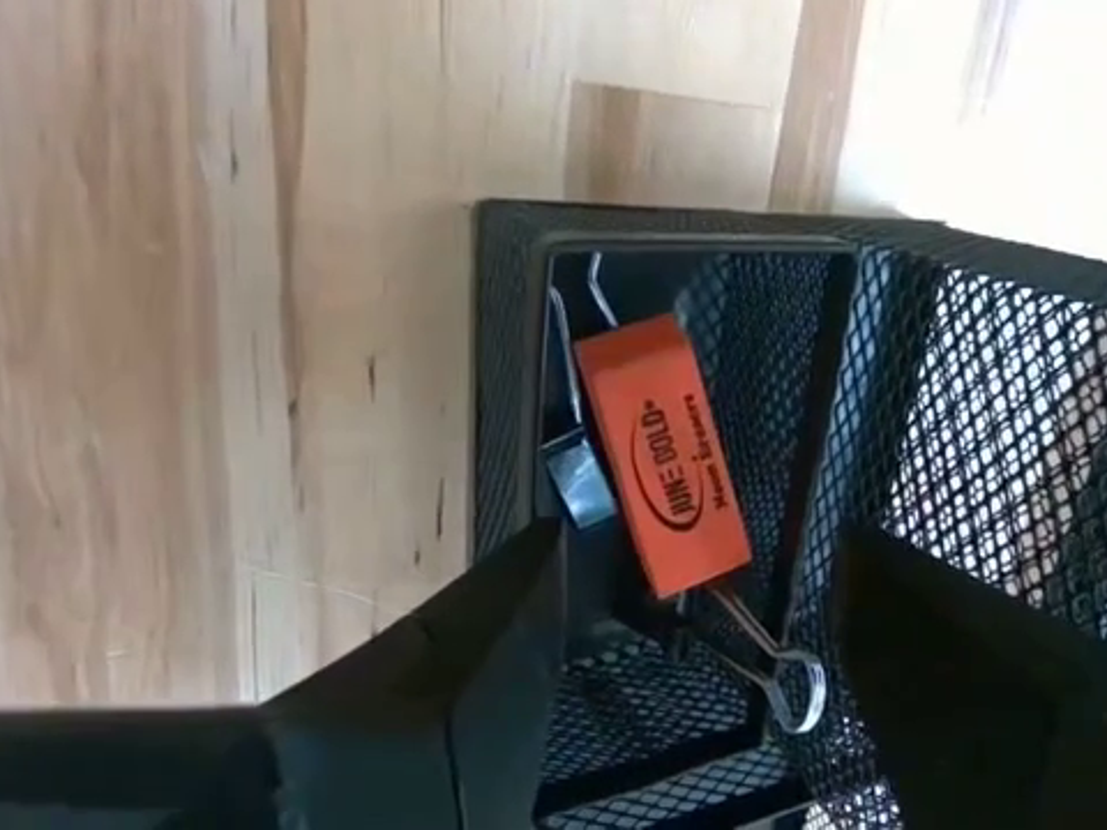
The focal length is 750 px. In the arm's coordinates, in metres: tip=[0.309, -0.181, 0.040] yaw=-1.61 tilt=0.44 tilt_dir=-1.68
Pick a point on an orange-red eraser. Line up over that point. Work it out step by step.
Orange-red eraser: pixel (663, 489)
Where the gripper would land: (616, 460)
Gap right in the image ~ 0.008 m
Gap up in the image ~ -0.007 m
Image right, in the arm's axes = (cos(yaw), sin(yaw)) = (cos(-1.61), sin(-1.61)) = (-0.039, -0.999)
Image up, in the arm's axes = (-sin(yaw), cos(yaw)) = (0.999, -0.039)
Move = gap right * image right + gap up * image up = 0.008 * (-0.039, -0.999) + (-0.007) * (0.999, -0.039) = (-0.007, -0.008) m
New position = tip + move = (0.309, -0.181) + (-0.007, -0.008) = (0.302, -0.189) m
Distance to move = sqrt((-0.007)**2 + (-0.008)**2) = 0.011 m
Lined up before the move (within 0.02 m)? 0.011 < 0.02, so yes
